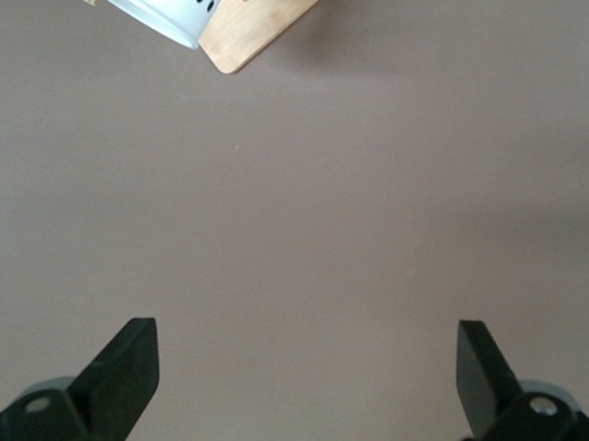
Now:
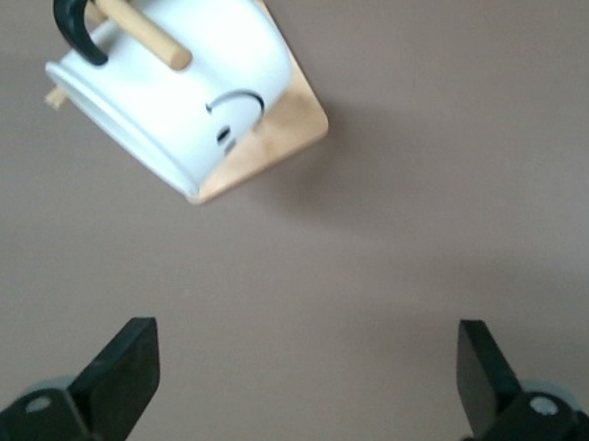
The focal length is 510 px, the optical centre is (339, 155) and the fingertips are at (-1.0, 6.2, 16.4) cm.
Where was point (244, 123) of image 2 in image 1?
out of view
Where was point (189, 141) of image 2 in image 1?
[177, 4]
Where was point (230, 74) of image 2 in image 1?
out of view
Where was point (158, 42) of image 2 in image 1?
out of view
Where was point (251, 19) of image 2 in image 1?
out of view
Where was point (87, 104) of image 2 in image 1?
out of view
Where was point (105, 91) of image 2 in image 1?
out of view
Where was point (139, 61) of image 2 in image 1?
out of view
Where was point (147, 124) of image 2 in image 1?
out of view
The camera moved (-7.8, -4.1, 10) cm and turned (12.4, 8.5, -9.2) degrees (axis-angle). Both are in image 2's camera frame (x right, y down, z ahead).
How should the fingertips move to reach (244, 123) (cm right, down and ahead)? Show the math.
Match in image 1: out of view, so can't triangulate
Depth by eye ≈ 26.0 cm
Right of the camera = (x - centre x) × depth / focal length = (244 - 339) × 26.0 / 510 = -4.8 cm
Down from the camera = (y - centre y) × depth / focal length = (123 - 155) × 26.0 / 510 = -1.6 cm
Offset = (right, down, depth) - fingertips = (-4.8, -1.6, 26.0) - (-1.0, 6.2, 16.4) = (-3.8, -7.8, 9.6) cm
Would the fingertips close on that exact spot? no
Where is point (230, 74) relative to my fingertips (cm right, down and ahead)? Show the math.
Match in image 1: out of view, so can't triangulate
Depth by eye ≈ 23.8 cm
Right of the camera = (x - centre x) × depth / focal length = (230 - 339) × 23.8 / 510 = -5.1 cm
Down from the camera = (y - centre y) × depth / focal length = (74 - 155) × 23.8 / 510 = -3.8 cm
Offset = (right, down, depth) - fingertips = (-5.1, -3.8, 23.8) - (-1.0, 6.2, 16.4) = (-4.1, -10.0, 7.4) cm
Would the fingertips close on that exact spot? no
